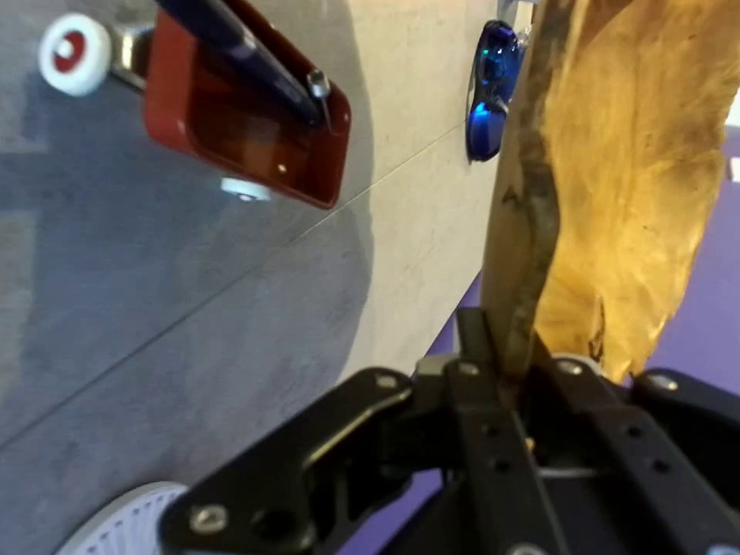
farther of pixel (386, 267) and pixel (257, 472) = Pixel (386, 267).
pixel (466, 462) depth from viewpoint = 8.8 cm.
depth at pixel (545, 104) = 12.0 cm.
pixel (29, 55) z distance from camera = 15.3 cm.
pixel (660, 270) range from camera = 17.3 cm.
